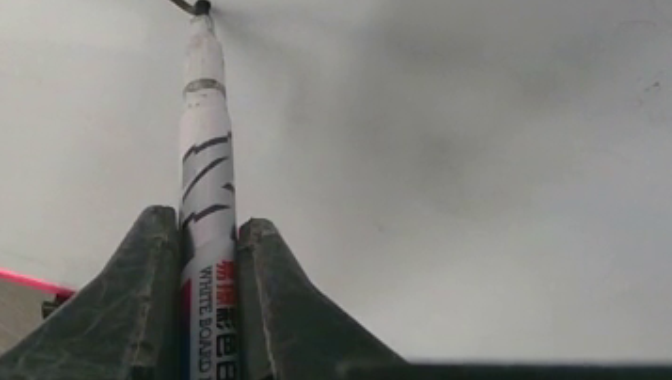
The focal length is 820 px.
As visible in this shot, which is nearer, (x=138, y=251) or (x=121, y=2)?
(x=138, y=251)

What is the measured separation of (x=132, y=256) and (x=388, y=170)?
0.108 metres

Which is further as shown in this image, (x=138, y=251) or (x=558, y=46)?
(x=558, y=46)

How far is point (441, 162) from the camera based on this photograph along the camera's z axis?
8.13 inches

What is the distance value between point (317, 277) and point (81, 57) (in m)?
0.114

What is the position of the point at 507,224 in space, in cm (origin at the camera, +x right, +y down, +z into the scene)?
(4.4, 0.9, 22.4)

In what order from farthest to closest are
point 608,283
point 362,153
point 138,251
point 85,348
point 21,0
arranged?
point 608,283
point 362,153
point 21,0
point 138,251
point 85,348

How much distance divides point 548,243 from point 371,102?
6.8 centimetres

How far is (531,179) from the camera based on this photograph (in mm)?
205

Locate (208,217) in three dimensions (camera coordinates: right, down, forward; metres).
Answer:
(-0.021, 0.004, 0.129)

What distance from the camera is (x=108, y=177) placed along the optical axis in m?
0.252

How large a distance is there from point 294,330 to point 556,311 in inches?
7.15

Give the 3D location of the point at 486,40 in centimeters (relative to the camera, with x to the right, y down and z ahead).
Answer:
(3.0, -3.0, 16.8)

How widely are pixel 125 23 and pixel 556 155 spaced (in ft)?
0.343

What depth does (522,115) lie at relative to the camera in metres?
0.185

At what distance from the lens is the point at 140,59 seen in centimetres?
19.7

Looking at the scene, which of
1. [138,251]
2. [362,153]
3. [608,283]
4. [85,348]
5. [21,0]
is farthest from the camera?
[608,283]

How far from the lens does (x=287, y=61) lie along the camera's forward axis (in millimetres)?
186

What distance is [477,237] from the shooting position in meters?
0.233

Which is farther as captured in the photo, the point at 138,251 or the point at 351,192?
the point at 351,192

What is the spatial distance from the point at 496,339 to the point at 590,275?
0.057 metres

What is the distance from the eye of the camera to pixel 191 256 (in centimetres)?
12.3

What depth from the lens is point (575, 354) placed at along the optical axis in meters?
0.279
